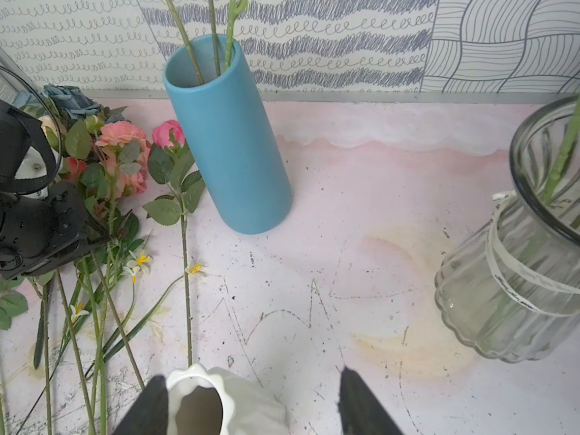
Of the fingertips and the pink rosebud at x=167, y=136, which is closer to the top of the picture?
The pink rosebud at x=167, y=136

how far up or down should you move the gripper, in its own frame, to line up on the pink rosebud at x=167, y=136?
6.2 cm down

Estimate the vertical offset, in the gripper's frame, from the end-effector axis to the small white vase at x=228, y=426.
9.0 cm down

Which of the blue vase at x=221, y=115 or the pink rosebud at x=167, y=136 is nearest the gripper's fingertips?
The blue vase

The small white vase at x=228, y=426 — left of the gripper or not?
Yes

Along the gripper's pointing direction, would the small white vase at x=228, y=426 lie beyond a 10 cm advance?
No

